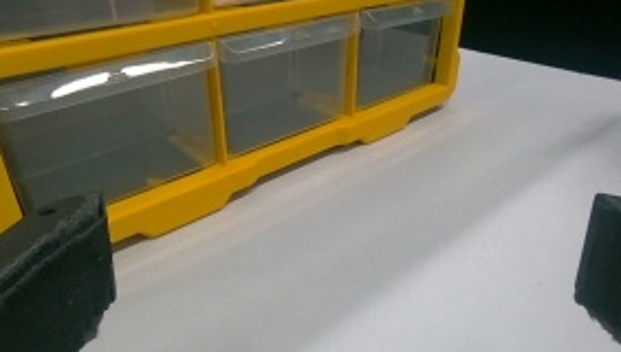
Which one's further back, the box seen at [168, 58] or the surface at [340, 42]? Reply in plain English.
Checking the box seen at [168, 58] against the surface at [340, 42], the farther from the camera turns out to be the surface at [340, 42].
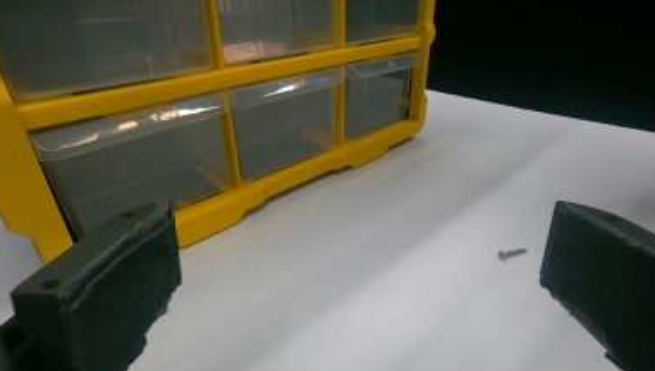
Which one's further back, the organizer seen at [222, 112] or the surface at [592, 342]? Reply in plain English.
Checking the organizer seen at [222, 112] against the surface at [592, 342], the farther from the camera turns out to be the organizer seen at [222, 112].
